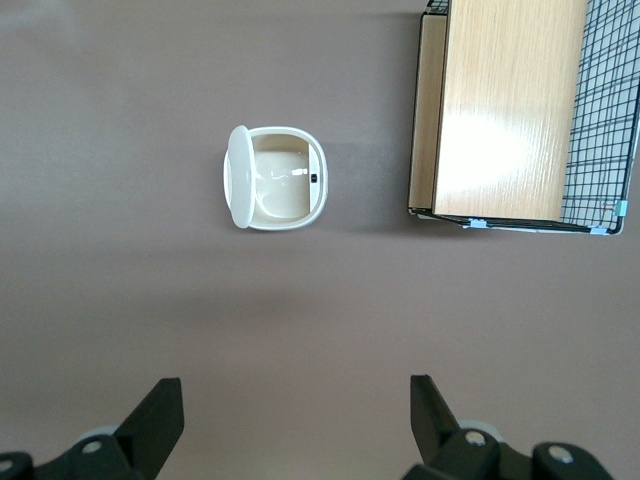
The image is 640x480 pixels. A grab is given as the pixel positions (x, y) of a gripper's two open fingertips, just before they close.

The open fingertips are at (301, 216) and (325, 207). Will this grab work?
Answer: No

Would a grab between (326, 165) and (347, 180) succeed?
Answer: No

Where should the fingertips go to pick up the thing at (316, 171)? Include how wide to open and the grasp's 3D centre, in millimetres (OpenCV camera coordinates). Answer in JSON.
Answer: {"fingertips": [[216, 179], [267, 179]], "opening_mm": 66, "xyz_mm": [-106, -79, 495]}

